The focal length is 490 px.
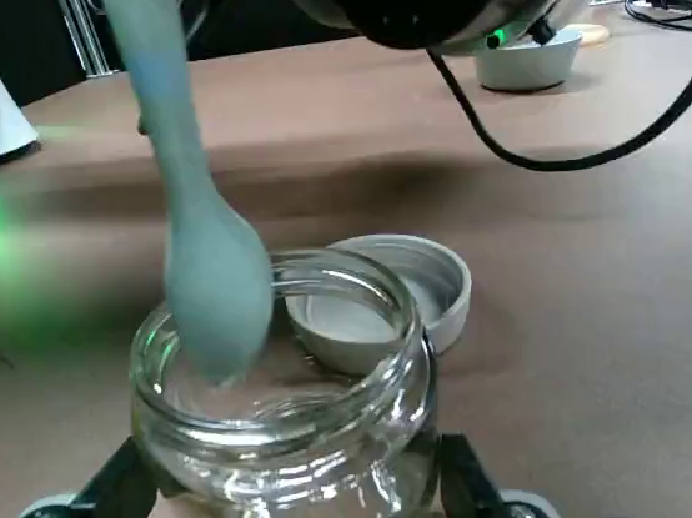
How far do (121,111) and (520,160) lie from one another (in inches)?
24.53

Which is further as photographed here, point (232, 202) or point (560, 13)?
point (232, 202)

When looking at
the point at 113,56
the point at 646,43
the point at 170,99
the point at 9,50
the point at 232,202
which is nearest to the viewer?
the point at 170,99

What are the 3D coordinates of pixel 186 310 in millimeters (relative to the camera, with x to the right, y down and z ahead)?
(-42, 14, 126)

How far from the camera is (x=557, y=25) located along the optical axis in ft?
0.984

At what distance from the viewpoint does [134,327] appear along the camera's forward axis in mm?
248

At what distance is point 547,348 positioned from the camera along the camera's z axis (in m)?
0.201

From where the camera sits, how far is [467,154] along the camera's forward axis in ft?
1.318

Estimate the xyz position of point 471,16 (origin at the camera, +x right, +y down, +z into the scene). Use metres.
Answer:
(0.053, -0.104, 0.211)

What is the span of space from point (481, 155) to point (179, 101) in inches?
12.75

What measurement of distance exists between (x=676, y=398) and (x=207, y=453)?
0.161m

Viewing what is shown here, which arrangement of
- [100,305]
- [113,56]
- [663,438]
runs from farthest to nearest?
[113,56] → [100,305] → [663,438]

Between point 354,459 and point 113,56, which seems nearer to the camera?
point 354,459

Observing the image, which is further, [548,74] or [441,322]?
[548,74]

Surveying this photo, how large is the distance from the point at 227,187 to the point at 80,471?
270 mm

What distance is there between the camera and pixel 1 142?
0.548 m

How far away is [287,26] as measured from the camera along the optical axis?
1090mm

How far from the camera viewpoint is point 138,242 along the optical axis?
33.5 centimetres

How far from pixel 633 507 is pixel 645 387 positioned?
5.2 cm

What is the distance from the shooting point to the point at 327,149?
459 millimetres

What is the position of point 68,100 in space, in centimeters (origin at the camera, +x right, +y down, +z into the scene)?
(-53.0, -30.2, 90.3)

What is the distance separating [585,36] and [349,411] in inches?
31.30

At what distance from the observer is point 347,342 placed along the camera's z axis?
18.4cm
